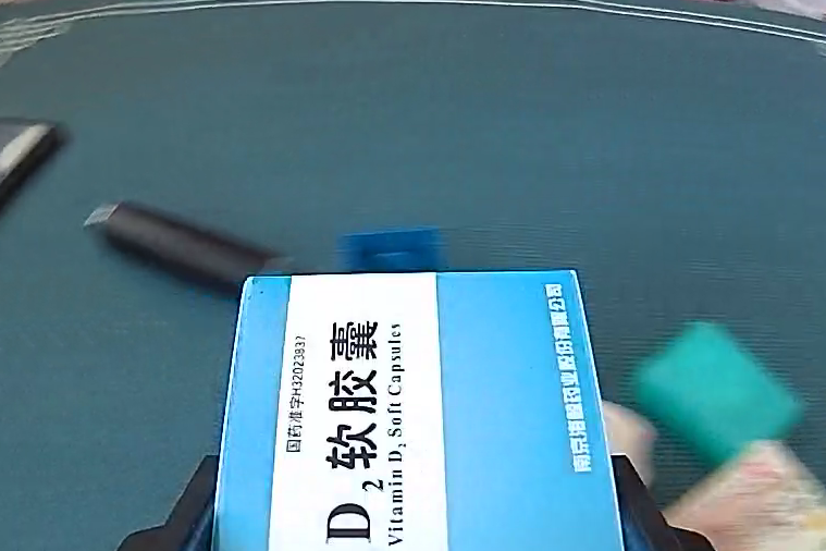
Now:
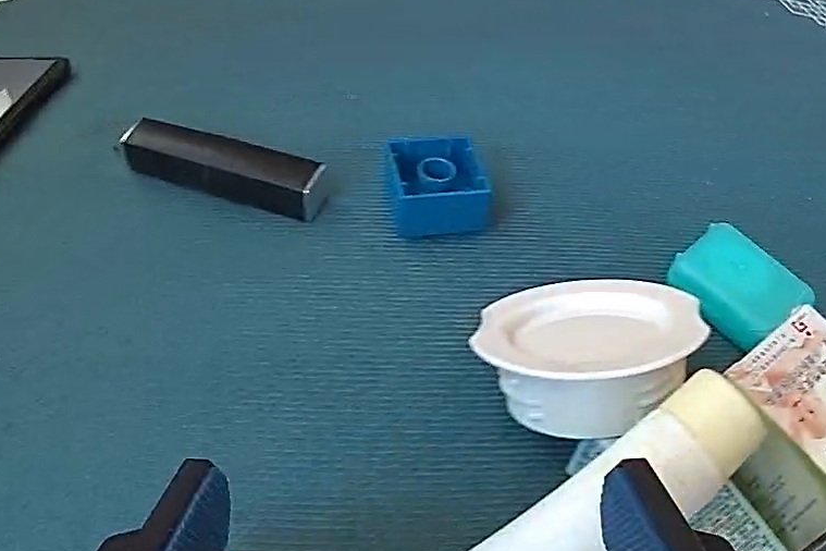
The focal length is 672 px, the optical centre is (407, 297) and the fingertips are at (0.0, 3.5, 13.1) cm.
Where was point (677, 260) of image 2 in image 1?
[645, 365]
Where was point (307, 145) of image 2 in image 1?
[290, 225]
